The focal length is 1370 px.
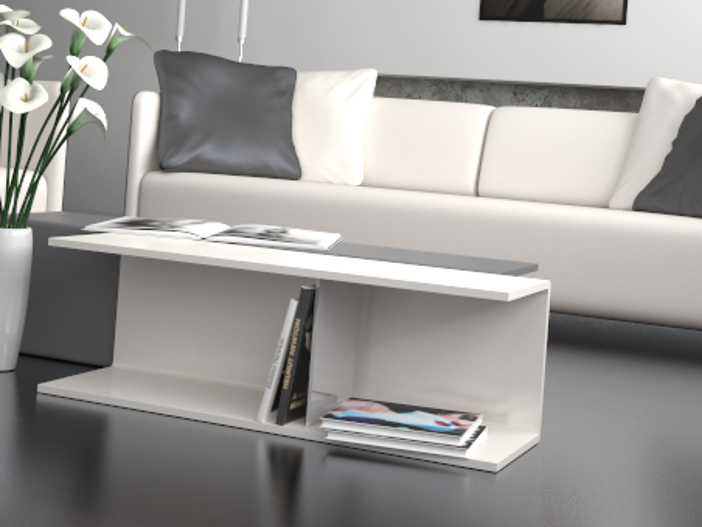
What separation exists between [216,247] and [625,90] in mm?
4394

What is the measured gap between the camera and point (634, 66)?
21.4 feet

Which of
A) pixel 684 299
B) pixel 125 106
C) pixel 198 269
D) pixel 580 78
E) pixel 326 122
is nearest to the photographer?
pixel 198 269

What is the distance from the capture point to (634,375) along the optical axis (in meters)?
3.59

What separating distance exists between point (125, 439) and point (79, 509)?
1.47 ft

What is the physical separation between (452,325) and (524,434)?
250 mm

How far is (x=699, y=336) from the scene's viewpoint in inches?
174

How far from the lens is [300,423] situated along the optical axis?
2.64 meters

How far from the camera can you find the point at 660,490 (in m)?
2.42

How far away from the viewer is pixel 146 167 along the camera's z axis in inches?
191

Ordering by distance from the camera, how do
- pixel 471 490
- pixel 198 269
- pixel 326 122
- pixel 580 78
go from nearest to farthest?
pixel 471 490, pixel 198 269, pixel 326 122, pixel 580 78

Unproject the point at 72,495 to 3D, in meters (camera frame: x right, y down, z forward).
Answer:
(-0.42, 0.35, 2.11)

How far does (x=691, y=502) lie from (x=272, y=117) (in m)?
2.92

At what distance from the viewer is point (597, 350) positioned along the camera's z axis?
13.0ft

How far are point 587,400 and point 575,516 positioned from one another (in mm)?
1007

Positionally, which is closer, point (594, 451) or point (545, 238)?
point (594, 451)

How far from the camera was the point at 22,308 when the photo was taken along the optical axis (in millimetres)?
2998

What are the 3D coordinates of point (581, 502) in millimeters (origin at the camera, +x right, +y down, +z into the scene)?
(375, 385, 2299)

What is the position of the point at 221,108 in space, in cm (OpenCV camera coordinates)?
(-47, -56, 493)

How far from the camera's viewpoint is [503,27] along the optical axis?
22.2ft

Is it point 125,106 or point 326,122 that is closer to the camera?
point 326,122

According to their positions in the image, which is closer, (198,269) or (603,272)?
(198,269)

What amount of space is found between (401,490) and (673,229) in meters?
2.09
